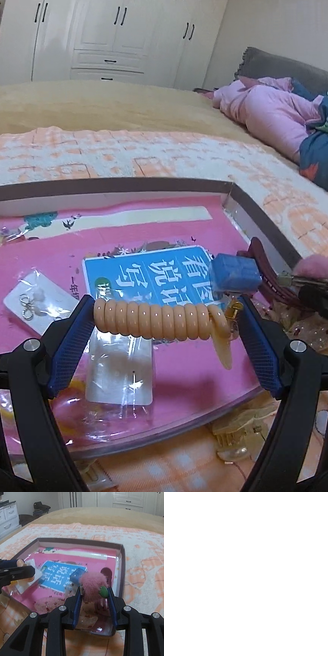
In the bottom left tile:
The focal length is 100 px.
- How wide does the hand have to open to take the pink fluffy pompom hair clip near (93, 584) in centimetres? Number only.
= 2.7
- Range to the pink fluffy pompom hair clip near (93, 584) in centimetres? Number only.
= 10.0
